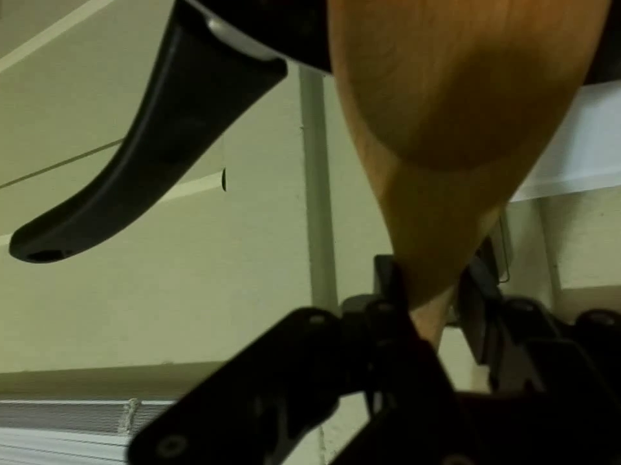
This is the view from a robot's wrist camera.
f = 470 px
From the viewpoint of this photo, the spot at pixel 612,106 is 9 in away.
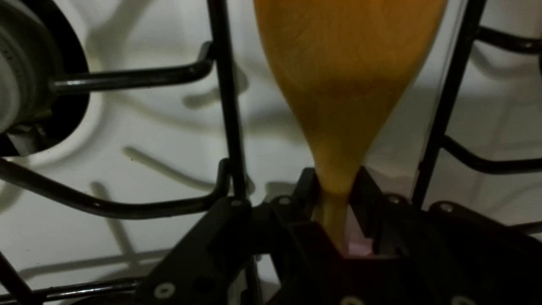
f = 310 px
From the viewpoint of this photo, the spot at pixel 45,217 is 7 in away.
